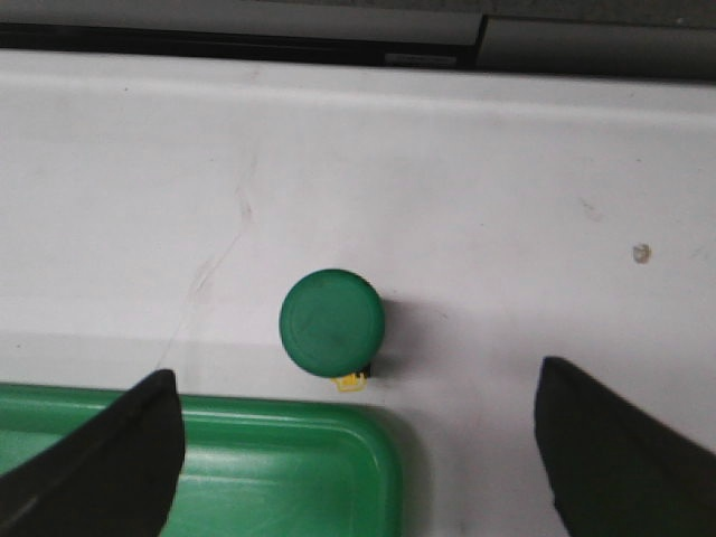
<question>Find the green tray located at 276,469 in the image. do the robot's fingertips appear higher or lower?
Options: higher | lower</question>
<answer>higher</answer>
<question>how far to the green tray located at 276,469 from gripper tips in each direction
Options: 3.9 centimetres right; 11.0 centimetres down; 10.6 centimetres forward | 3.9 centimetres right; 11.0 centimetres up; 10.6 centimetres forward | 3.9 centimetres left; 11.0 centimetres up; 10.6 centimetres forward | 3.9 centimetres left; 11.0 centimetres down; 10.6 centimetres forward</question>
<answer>3.9 centimetres left; 11.0 centimetres down; 10.6 centimetres forward</answer>
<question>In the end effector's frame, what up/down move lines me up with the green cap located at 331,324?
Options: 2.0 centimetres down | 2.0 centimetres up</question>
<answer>2.0 centimetres down</answer>
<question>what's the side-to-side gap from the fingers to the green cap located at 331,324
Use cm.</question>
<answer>1.2 centimetres left</answer>
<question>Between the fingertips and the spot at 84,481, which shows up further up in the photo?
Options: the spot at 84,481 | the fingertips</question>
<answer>the fingertips</answer>
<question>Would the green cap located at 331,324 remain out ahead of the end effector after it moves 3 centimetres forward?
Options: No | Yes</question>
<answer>Yes</answer>
